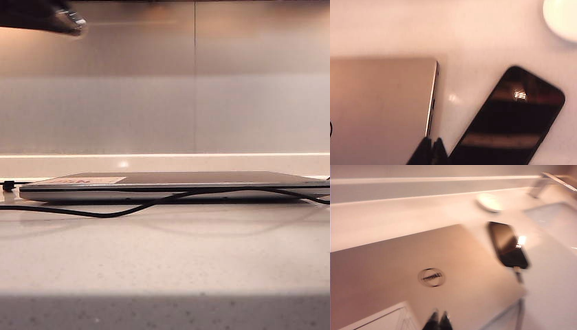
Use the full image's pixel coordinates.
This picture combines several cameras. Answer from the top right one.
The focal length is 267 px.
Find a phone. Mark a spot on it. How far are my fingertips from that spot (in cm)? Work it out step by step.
Where the fingertips would meet: pixel (433, 149), depth ≈ 9.6 cm
Phone: pixel (511, 131), depth ≈ 32.7 cm
Ahead = object depth − fingertip depth = 32.7 − 9.6 = 23.1 cm
Right of the fingertips ≈ 7.3 cm
Down from the fingertips ≈ 6.7 cm
Straight-line distance = √(ahead² + right² + down²) = √(23.1² + 7.3² + 6.7²) = 25.1 cm
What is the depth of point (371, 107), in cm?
38.0
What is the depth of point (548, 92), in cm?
33.3
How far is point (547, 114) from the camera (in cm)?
32.3
